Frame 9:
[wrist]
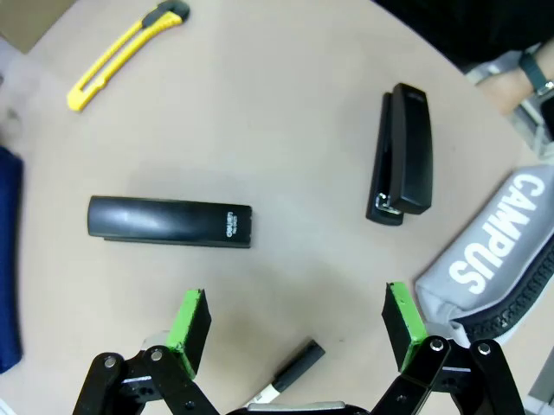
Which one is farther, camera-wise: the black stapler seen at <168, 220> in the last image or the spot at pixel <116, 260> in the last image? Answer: the spot at pixel <116, 260> in the last image
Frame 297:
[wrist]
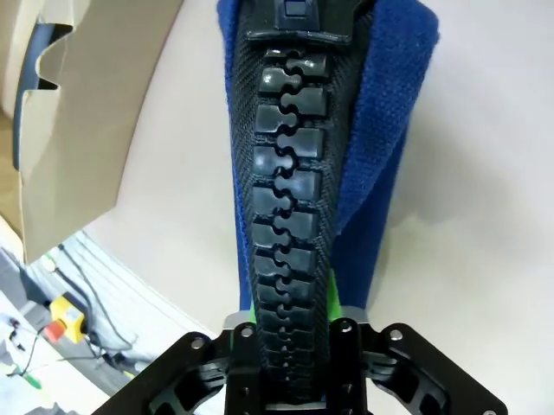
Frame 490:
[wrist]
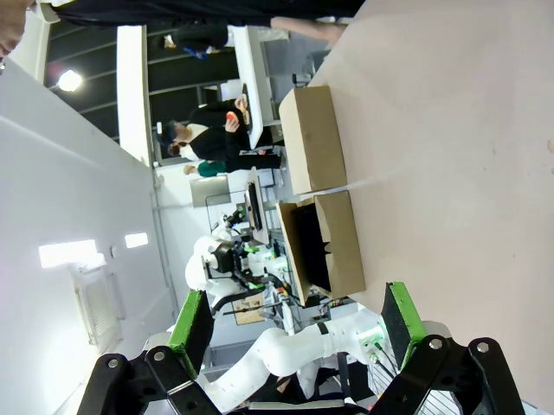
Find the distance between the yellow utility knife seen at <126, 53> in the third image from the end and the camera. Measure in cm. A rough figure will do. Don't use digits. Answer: twenty-four centimetres
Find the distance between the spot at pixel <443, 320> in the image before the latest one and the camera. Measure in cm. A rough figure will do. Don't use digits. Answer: seventeen centimetres
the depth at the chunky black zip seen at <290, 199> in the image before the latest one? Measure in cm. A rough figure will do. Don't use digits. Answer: six centimetres
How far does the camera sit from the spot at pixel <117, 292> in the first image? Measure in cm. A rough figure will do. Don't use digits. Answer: twenty-three centimetres
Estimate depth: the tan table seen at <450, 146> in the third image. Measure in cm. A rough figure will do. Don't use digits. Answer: thirty-five centimetres
